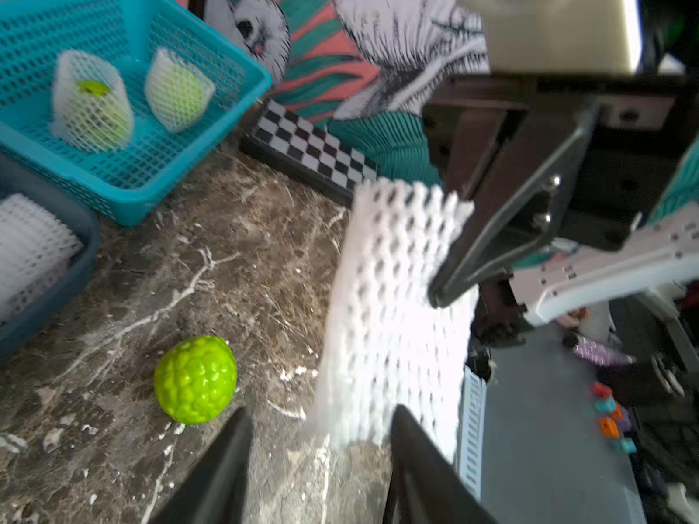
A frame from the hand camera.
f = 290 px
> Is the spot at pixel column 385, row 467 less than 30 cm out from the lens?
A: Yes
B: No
B
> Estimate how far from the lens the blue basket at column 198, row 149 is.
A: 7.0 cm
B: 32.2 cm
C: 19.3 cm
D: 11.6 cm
B
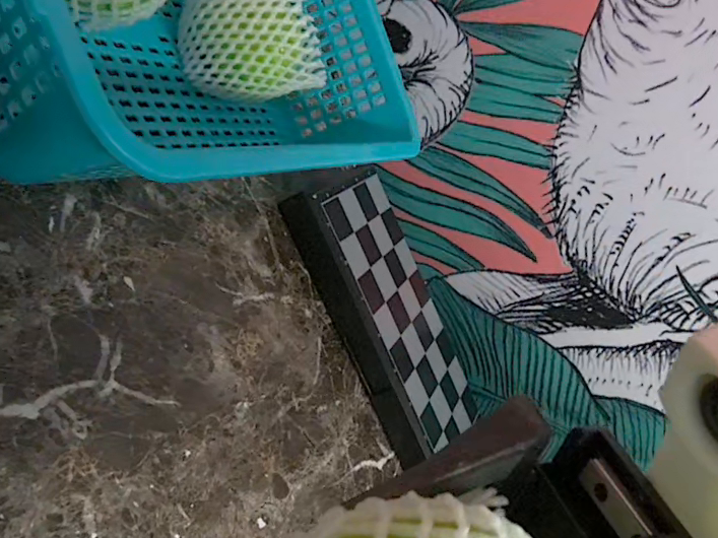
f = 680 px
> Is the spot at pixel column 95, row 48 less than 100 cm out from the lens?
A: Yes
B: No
A
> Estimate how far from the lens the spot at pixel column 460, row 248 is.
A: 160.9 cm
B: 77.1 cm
B
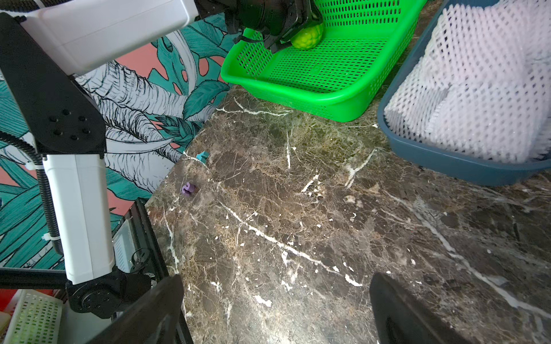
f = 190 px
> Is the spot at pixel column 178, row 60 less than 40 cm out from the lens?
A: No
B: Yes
A
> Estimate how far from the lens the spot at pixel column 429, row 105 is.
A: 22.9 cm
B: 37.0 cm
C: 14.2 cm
A
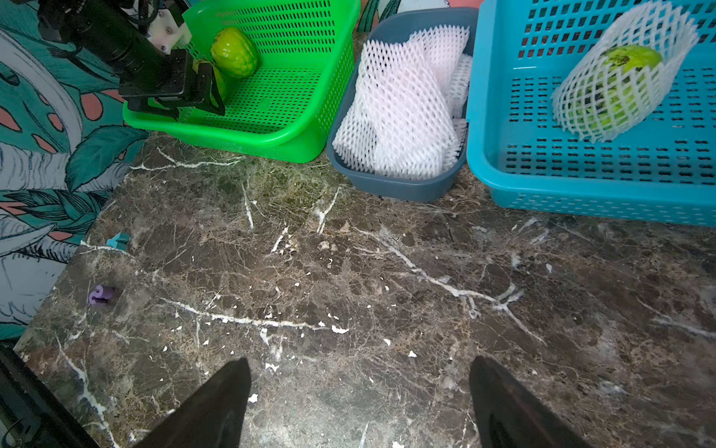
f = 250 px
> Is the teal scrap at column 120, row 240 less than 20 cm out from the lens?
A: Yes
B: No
B
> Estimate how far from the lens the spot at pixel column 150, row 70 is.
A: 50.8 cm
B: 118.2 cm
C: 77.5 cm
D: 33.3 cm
D
